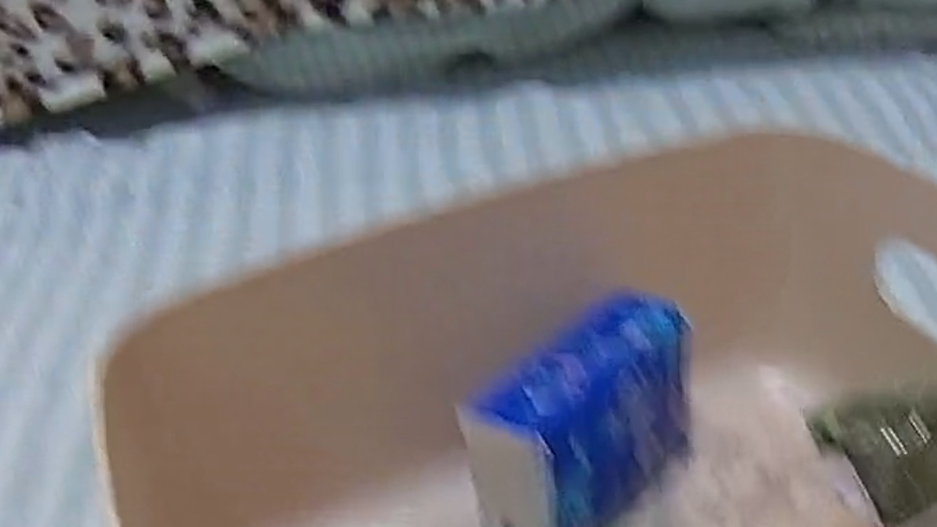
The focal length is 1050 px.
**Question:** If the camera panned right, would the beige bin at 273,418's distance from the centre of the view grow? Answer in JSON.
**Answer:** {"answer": "yes"}

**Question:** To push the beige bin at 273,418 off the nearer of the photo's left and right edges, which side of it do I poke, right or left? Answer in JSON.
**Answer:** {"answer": "right"}

